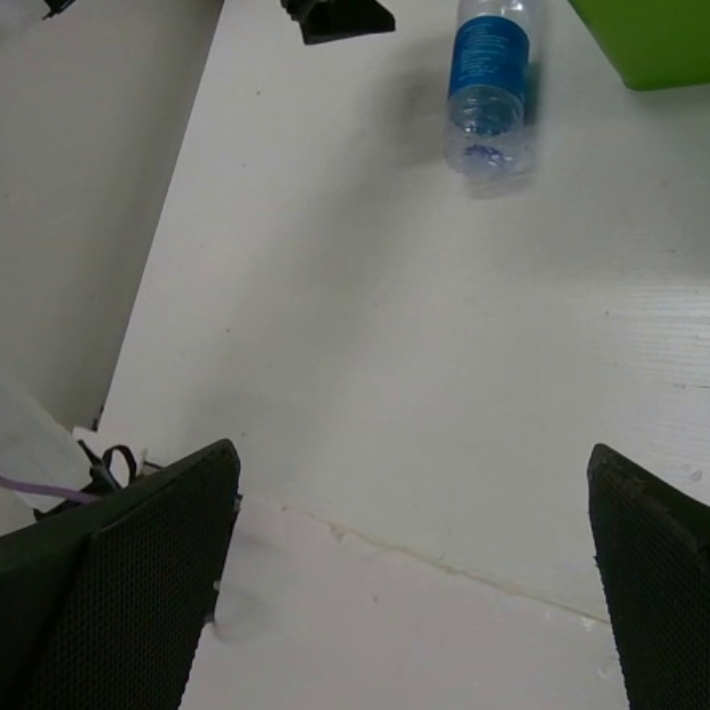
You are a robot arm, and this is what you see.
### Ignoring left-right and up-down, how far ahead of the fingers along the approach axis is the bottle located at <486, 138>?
38.0 cm ahead.

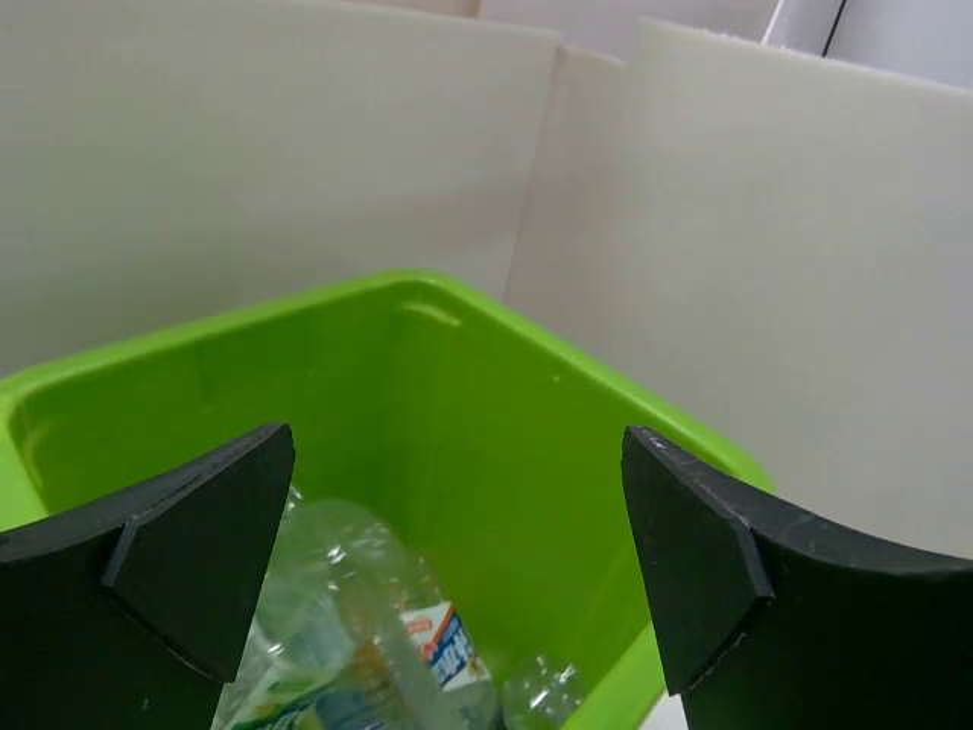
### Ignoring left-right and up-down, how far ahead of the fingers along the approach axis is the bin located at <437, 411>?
19.2 cm ahead.

